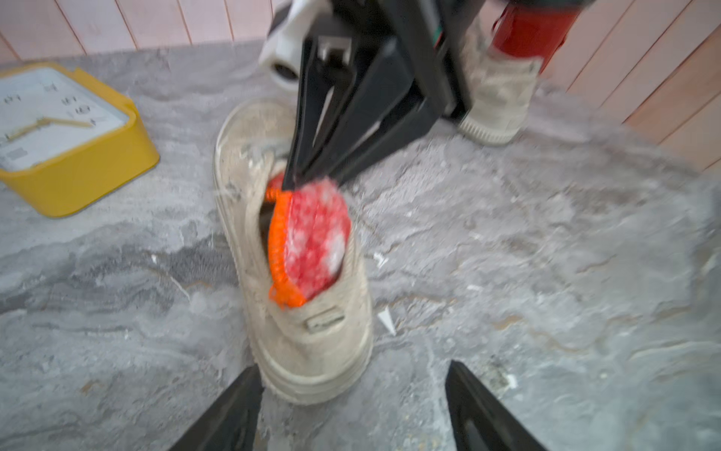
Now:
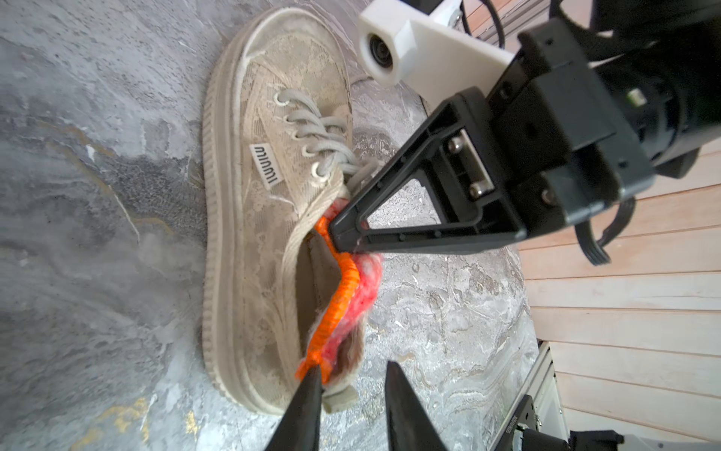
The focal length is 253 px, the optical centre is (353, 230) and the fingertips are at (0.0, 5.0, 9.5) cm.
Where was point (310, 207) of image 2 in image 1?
[254, 187]
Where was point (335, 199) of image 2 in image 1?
[274, 171]
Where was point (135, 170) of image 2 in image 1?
[180, 257]
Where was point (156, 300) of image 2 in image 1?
[208, 337]
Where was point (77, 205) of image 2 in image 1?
[151, 292]
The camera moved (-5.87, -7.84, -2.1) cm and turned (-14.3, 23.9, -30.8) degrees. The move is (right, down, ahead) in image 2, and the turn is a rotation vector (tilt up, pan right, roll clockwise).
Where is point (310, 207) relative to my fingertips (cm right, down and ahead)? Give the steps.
In image 1: (254, 187)
Lens distortion: small
With the camera's turn undone = (254, 187) rotated by (14.3, -23.9, 30.8) degrees = (159, -8)
Disparity in y = -8 - 207 = -215 px
Pixels from centre = -8 - 230 = -238 px
Depth = (focal length * move down - pixels from centre * move ahead) / disparity = (253 * (-7.84) - (-238) * (-2.1)) / (-215) = (-1983.52 - 499.8) / (-215) = -2483.32 / (-215) = 11.6 cm
Right of the camera = (x - centre x) * depth / focal length = (310 - 353) * 11.6 / 253 = -2.0 cm
Down from the camera = (y - centre y) * depth / focal length = (207 - 230) * 11.6 / 253 = -1.1 cm
From the fingertips = (right, down, depth) - fingertips = (-2.0, -1.1, 11.6) - (0.0, 5.0, 9.5) = (-2.0, -6.1, 2.1) cm
Is that point where the fingertips would close? no
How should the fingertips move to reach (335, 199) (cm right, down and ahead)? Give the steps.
In image 1: (274, 171)
Lens distortion: small
With the camera's turn undone = (274, 171) rotated by (14.3, -23.9, 30.8) degrees = (200, -5)
Disparity in y = -5 - 199 = -204 px
Pixels from centre = -5 - 230 = -235 px
Depth = (focal length * move down - pixels from centre * move ahead) / disparity = (253 * (-7.84) - (-235) * (-2.1)) / (-204) = (-1983.52 - 493.5) / (-204) = -2477.02 / (-204) = 12.1 cm
Right of the camera = (x - centre x) * depth / focal length = (335 - 353) * 12.1 / 253 = -0.9 cm
Down from the camera = (y - centre y) * depth / focal length = (199 - 230) * 12.1 / 253 = -1.5 cm
From the fingertips = (right, down, depth) - fingertips = (-0.9, -1.5, 12.1) - (0.0, 5.0, 9.5) = (-0.9, -6.5, 2.6) cm
Is that point where the fingertips would close? no
